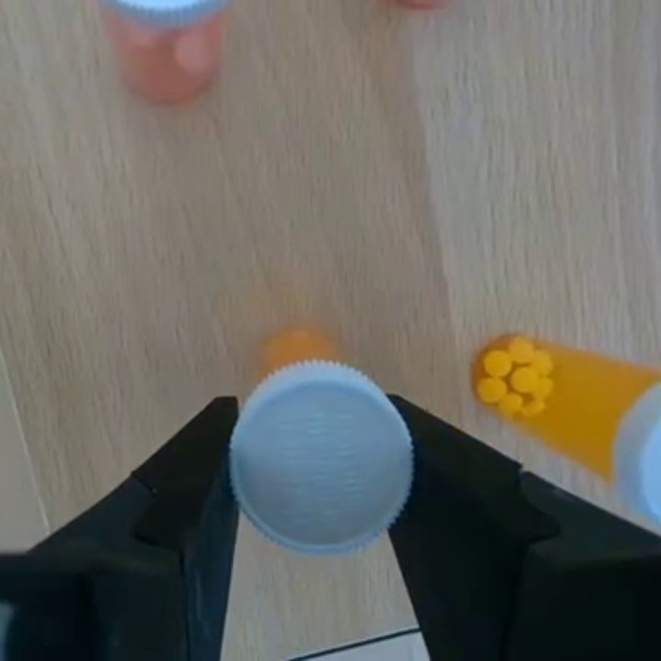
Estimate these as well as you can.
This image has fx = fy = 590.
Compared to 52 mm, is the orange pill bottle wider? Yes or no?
no
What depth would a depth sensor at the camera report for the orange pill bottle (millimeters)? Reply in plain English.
The z-distance from the camera to the orange pill bottle is 83 mm.
